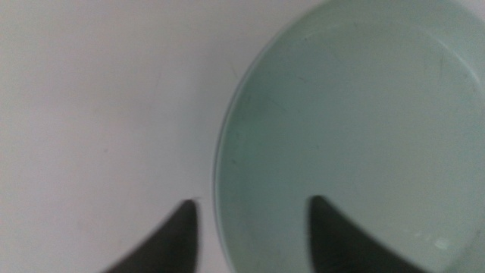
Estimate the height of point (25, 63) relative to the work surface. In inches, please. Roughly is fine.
roughly 0 inches
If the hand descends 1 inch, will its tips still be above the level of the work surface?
yes
